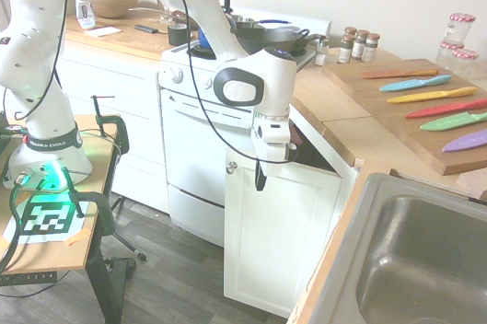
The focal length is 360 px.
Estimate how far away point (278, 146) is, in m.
0.79
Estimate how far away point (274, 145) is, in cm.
78.7
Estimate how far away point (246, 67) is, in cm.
75.0
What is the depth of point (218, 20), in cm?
79.3
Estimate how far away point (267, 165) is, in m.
0.80
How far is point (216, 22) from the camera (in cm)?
79.5
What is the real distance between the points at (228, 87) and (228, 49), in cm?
13.7
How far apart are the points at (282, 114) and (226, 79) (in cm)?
15.1
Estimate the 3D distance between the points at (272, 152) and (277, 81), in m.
0.15
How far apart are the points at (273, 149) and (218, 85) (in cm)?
18.0
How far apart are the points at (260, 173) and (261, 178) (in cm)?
1.7
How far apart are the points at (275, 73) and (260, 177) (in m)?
0.27
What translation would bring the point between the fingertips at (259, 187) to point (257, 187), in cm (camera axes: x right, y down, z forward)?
-0.5, 0.0, -1.1
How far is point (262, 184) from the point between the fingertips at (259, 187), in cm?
2.0
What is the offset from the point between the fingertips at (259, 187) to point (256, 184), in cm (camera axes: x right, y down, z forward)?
-0.8, -0.7, -1.9
